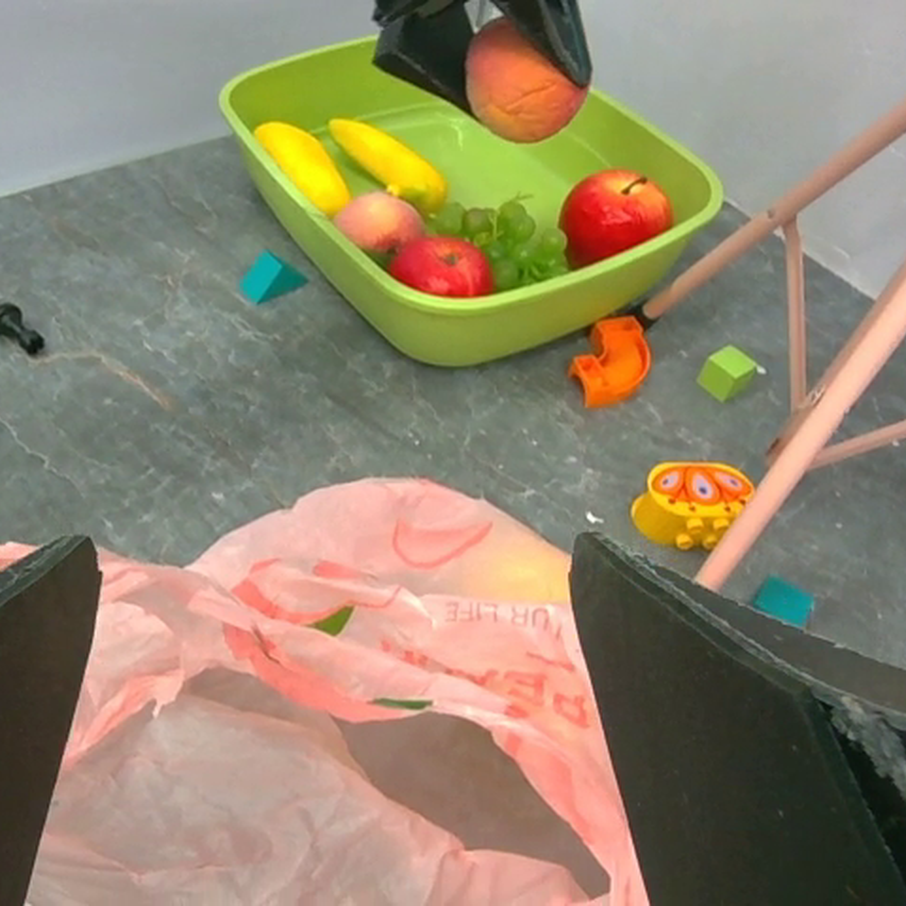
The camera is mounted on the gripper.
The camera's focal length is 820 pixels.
Which direction, right or left, gets the yellow fruit @ (293, 146) over to the wrinkled orange-red fruit @ (525, 102)? -> Right
Tell me whether the yellow fruit @ (293, 146) has to head closer to the camera or farther from the camera to reach the wrinkled orange-red fruit @ (525, 102). -> Closer
In the picture, would the wrinkled orange-red fruit @ (525, 102) be moved right or left to get to the bag @ (336, 746)? -> Left
If the robot picked up the bag @ (336, 746) and set it down at the yellow fruit @ (293, 146), would the object move farther from the camera or closer to the camera? -> Farther
which way does the wrinkled orange-red fruit @ (525, 102) move in the image to get to the bag @ (336, 746), up or down? -> Down
